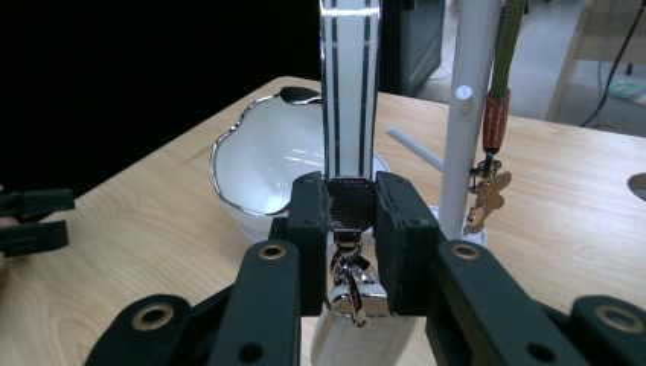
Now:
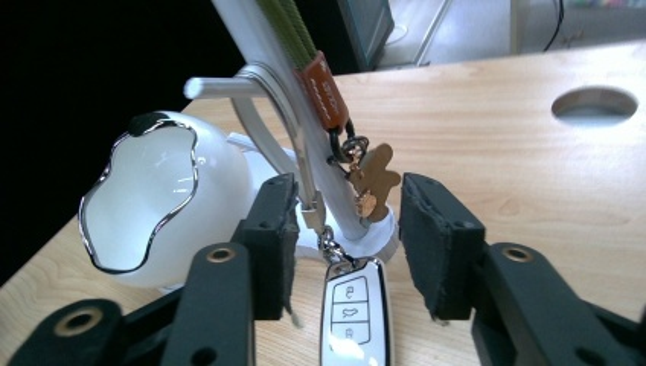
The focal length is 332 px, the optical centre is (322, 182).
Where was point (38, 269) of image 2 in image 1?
[116, 192]
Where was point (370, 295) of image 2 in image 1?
hidden
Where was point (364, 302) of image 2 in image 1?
hidden
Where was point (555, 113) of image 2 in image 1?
[629, 186]
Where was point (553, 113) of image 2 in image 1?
[627, 186]
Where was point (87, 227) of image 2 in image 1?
[216, 168]
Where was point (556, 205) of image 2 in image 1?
[628, 261]
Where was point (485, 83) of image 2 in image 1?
[566, 144]
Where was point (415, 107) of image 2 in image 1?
hidden
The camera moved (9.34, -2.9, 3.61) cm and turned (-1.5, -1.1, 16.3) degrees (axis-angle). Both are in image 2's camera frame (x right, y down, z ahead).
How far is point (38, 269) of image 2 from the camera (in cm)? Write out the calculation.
Same point in image 1: (116, 192)
Lens distortion: small
With the camera's turn undone = (116, 192) rotated by (1.5, 1.1, -16.3) degrees = (135, 239)
Shift in x = 135 − 38 = 97 px
Pixels from centre = 135 − 322 = -187 px
Depth = (focal length × move right − pixels from centre × move ahead) ÷ shift = (332 × 9.34 − (-187) × 3.61) ÷ 97 = (3100.88 − (-675.07)) ÷ 97 = 3775.95 ÷ 97 = 38.9 cm
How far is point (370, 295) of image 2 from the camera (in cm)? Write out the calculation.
Same point in image 1: hidden, so can't triangulate
Depth by eye ≈ 18.0 cm
